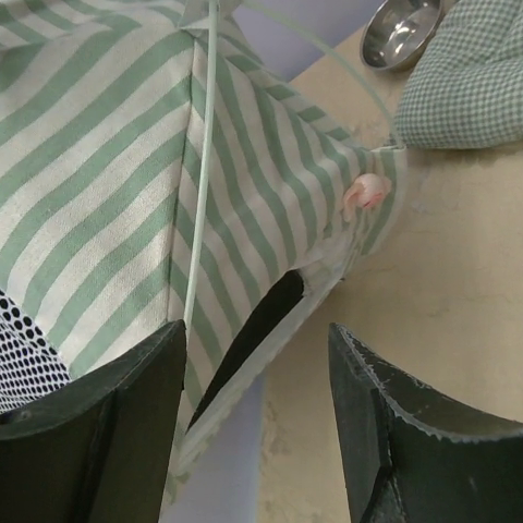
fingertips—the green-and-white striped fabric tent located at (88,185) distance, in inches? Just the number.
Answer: 4.0
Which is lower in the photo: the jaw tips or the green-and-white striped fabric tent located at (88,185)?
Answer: the jaw tips
